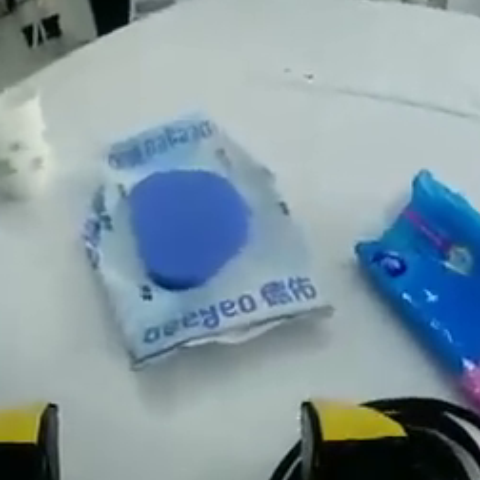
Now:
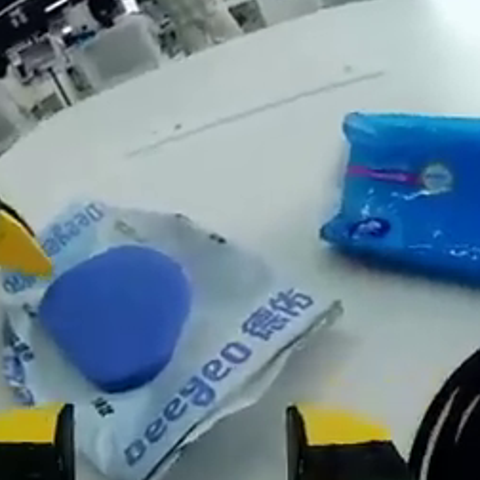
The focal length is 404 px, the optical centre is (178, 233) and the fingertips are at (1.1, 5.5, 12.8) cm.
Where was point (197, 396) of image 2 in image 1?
[208, 319]
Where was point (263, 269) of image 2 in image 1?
[300, 252]
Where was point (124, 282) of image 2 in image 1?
[202, 204]
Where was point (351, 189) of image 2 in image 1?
[398, 226]
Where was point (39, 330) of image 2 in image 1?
[123, 210]
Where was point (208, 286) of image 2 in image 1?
[258, 243]
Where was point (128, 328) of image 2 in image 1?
[188, 243]
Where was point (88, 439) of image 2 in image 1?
[124, 310]
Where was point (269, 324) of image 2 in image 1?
[278, 296]
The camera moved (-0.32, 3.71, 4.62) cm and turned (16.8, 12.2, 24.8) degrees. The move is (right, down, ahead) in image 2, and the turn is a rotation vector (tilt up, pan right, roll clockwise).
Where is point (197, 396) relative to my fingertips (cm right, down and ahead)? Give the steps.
Match in image 1: (208, 319)
Lens distortion: too large to triangulate
Depth: about 12.2 cm
Right of the camera: about 0.6 cm
Down from the camera: about 5.2 cm
Offset = (right, down, depth) - fingertips = (0.6, 5.2, 12.2) - (1.1, 5.5, 12.8) = (-0.5, -0.3, -0.6) cm
Between the fingers? yes
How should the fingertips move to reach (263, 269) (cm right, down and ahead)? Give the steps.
Match in image 1: (300, 252)
Lens distortion: small
Without the rotation = (300, 252) rotated by (-16.8, -12.2, -24.8) degrees = (238, 333)
Shift in y = 333 - 269 = 64 px
Pixels from centre = 333 - 233 = 100 px
Depth = (focal length * move down - pixels from centre * move ahead) / shift = (404 * 3.71 - 100 * 4.62) / 64 = (1498.84 - 462) / 64 = 1036.84 / 64 = 16.2 cm
Right of the camera = (x - centre x) * depth / focal length = (263 - 178) * 16.2 / 404 = 3.4 cm
Down from the camera = (y - centre y) * depth / focal length = (269 - 233) * 16.2 / 404 = 1.4 cm
Offset = (right, down, depth) - fingertips = (3.4, 1.4, 16.2) - (1.1, 5.5, 12.8) = (2.3, -4.1, 3.4) cm
Between the fingers? no
